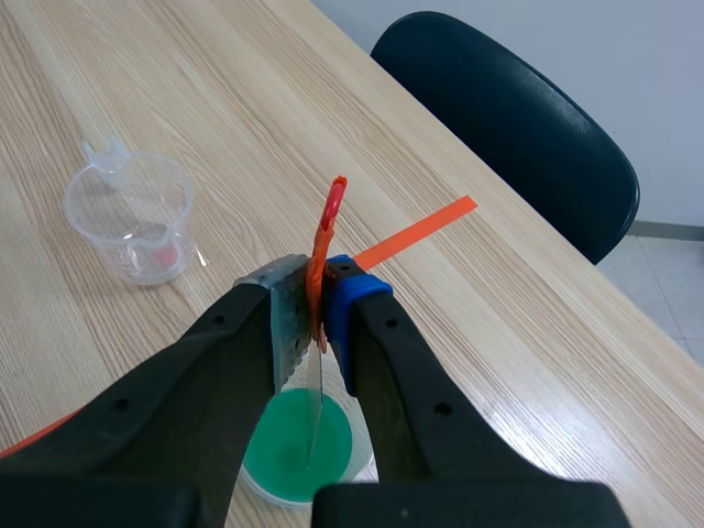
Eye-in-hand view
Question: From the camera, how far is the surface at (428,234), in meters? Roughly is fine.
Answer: 0.48 m.

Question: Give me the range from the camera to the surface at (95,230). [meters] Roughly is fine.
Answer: 0.38 m.

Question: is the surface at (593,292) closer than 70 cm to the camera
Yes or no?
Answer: Yes.

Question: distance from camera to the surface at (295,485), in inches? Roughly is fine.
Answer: 12 in.

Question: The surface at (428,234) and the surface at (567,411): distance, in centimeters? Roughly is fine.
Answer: 22 cm.

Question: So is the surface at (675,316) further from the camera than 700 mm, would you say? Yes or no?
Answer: Yes.

